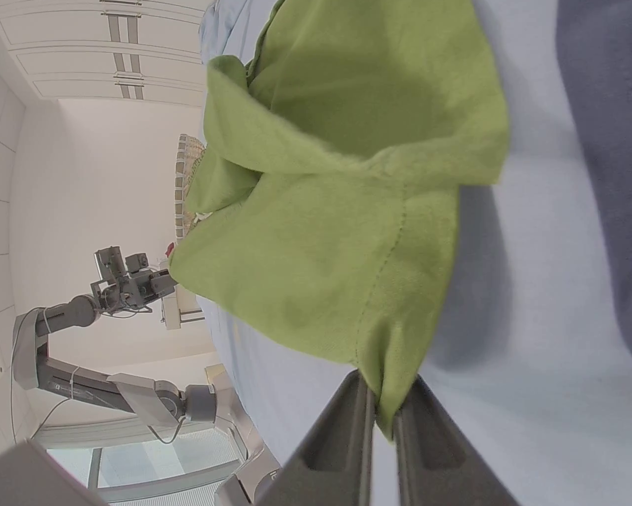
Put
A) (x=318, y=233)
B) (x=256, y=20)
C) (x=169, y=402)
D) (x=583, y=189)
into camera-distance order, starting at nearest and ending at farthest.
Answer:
(x=583, y=189) < (x=318, y=233) < (x=256, y=20) < (x=169, y=402)

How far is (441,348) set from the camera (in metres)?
0.075

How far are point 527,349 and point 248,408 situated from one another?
43.0 cm

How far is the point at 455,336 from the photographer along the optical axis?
70mm

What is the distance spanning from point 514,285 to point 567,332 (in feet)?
0.060

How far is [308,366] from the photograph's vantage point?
17.1 centimetres

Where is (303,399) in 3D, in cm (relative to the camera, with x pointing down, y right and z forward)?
(11.1, -1.4, 18.4)

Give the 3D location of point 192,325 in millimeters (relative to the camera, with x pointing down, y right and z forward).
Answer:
(890, -1550, 3099)

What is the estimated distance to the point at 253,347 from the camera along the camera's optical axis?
0.295m

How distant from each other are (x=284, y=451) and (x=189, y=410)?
332 mm

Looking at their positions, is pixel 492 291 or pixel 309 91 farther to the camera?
pixel 309 91

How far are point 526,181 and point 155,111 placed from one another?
280.4 cm

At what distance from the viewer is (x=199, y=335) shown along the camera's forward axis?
10.172 feet

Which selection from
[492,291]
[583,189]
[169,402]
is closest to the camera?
[583,189]

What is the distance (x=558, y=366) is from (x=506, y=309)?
0.021 m

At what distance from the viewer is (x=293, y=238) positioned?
13.8 cm

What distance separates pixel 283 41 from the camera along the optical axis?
0.156m

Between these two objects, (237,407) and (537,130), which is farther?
(237,407)

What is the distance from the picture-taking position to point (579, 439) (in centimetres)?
3.5

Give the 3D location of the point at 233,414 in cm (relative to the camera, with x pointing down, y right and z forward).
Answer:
(32.3, -17.9, 48.0)

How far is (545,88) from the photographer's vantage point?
0.128ft

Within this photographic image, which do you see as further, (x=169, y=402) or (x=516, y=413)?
(x=169, y=402)

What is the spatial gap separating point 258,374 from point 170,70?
82.02 inches
